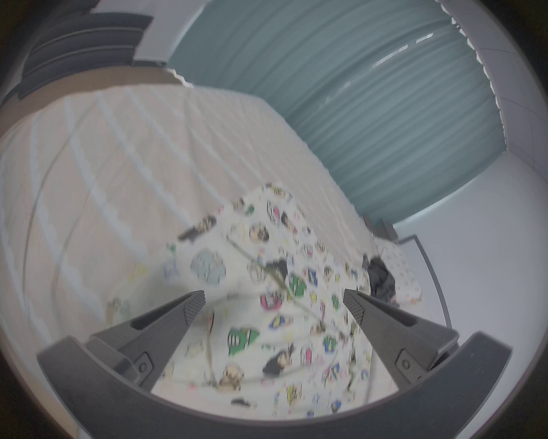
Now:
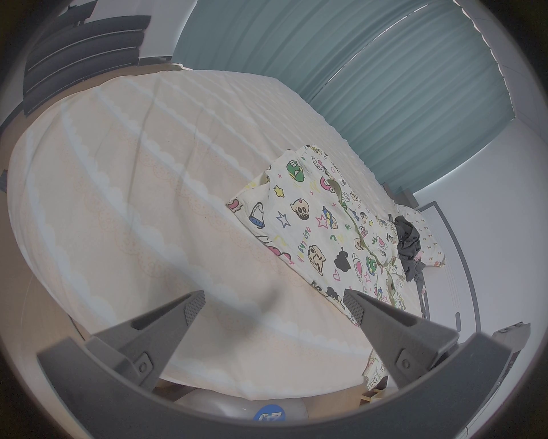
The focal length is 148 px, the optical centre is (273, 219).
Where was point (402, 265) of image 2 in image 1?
hidden
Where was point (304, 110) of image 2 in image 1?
[283, 136]
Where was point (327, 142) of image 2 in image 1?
[301, 175]
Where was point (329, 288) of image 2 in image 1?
[237, 400]
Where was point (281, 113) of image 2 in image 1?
[244, 141]
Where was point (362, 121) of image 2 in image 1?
[347, 150]
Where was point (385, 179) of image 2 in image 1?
[366, 210]
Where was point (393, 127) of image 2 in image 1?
[379, 158]
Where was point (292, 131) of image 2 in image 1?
[250, 165]
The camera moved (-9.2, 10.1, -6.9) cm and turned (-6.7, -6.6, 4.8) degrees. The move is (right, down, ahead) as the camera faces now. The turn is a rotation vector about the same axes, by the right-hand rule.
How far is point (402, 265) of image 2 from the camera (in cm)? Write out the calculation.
In image 1: hidden, so can't triangulate
Depth ≈ 55.5 cm
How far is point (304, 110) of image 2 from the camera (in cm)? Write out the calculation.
In image 1: (283, 136)
Lens distortion: too large to triangulate
Depth ≈ 74.2 cm
